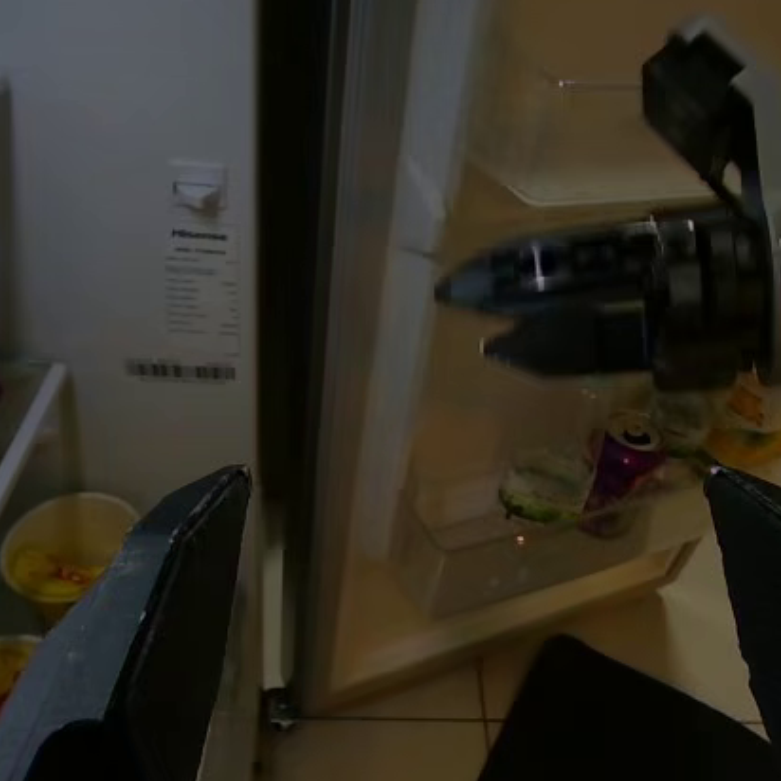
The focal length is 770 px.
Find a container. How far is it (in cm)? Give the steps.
Position in the image: (57, 548)
Endpoints: (16, 592), (111, 497)
Size in pixels = √((111 - 16)² + (592 - 497)²) = 134 px
Real size ≈ 9.0 cm
Distance = focal length · real size / size in pixels = 770 · 9.0 / 134 = 51.7 cm
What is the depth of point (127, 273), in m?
0.45
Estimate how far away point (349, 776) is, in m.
0.84
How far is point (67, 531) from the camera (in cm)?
54.6
